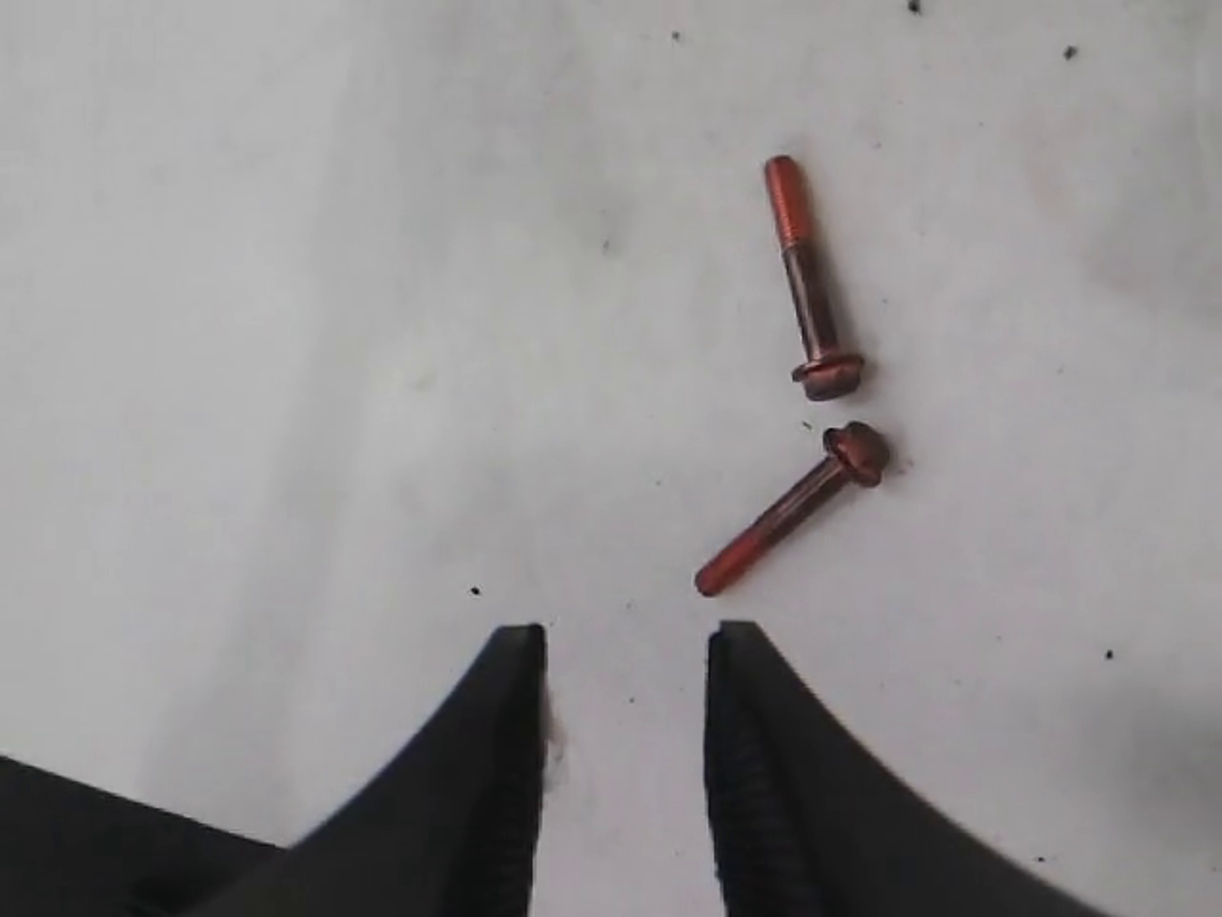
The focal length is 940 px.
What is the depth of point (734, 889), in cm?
10.3
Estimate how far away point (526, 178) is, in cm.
33.2
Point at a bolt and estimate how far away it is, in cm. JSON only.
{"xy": [829, 373], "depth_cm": 25.7}
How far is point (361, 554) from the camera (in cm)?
37.2
